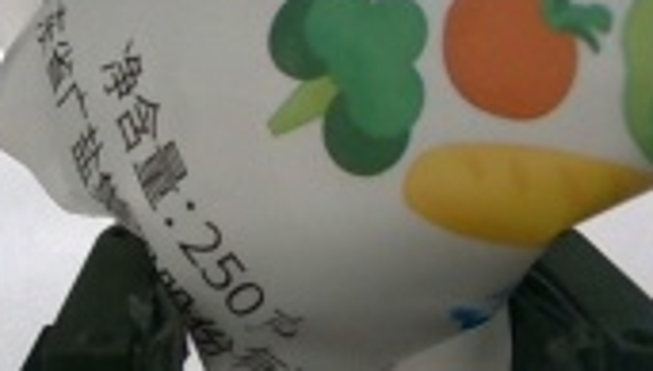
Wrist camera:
distance from camera to pixel (273, 13): 7.7 centimeters
viewer distance to pixel (303, 277): 8.2 centimeters
pixel (135, 327) depth (from camera): 7.8 centimeters
depth reading for pixel (242, 342): 8.9 centimeters
